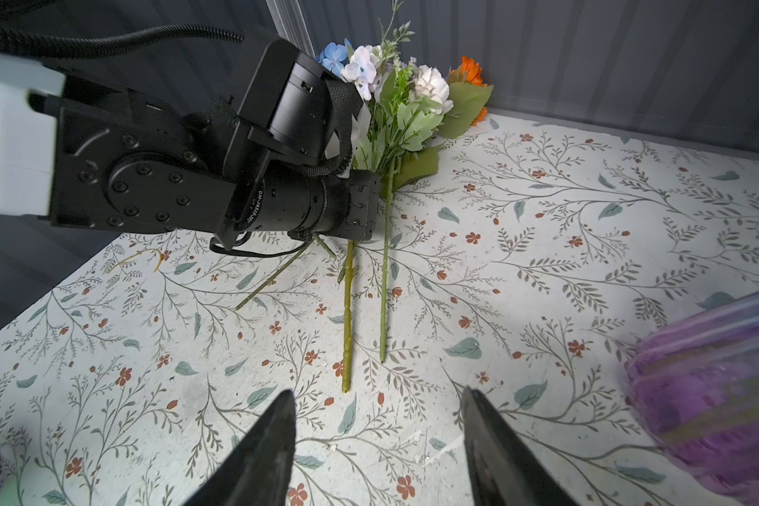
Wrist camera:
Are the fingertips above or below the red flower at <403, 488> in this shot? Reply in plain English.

In the shot, the fingertips are above the red flower at <403, 488>.

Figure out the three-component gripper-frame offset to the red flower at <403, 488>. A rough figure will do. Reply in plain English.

0.02 meters right, 0.18 meters down and 0.06 meters forward, relative to the hand.

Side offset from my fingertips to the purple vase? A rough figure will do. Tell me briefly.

0.21 meters right to line up with the purple vase.

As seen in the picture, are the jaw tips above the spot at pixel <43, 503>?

Yes.

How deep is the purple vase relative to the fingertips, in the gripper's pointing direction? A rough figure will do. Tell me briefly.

0.06 meters along the approach axis.

